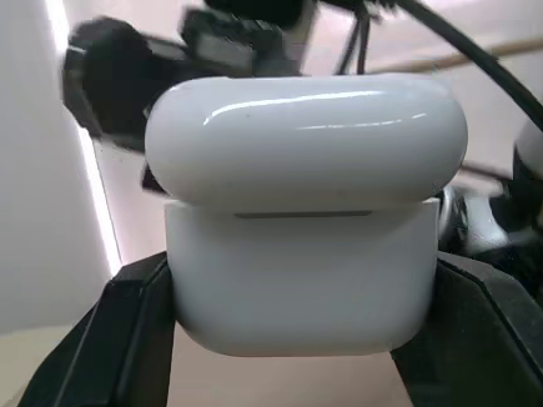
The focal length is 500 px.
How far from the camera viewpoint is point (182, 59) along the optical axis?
17.9 cm

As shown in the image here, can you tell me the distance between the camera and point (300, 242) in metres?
0.088

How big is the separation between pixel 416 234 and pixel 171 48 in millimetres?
128

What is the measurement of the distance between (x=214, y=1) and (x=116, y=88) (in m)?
0.047

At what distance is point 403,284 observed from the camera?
8.8 centimetres

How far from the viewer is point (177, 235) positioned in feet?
0.289

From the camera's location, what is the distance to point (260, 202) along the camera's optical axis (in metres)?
0.079

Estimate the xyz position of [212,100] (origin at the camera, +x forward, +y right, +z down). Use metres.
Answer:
(0.076, -0.009, -0.016)

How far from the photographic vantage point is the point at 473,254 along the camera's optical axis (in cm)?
32.5

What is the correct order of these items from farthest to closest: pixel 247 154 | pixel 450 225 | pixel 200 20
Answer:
pixel 450 225
pixel 200 20
pixel 247 154

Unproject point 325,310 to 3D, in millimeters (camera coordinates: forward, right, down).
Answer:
(89, 10, 20)

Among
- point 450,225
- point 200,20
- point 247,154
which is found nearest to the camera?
point 247,154

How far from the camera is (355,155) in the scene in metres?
0.074

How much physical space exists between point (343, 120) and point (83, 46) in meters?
0.121

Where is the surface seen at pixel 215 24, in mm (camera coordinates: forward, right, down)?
(175, -20, -62)

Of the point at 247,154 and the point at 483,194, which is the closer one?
the point at 247,154

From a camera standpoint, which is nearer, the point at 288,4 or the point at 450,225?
the point at 288,4

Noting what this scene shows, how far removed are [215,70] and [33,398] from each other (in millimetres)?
134

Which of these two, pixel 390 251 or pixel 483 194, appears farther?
pixel 483 194

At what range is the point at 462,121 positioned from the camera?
0.076 meters

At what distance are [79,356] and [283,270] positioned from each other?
3.9 cm

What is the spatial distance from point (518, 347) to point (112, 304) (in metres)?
0.059

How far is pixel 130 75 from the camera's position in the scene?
0.175 metres
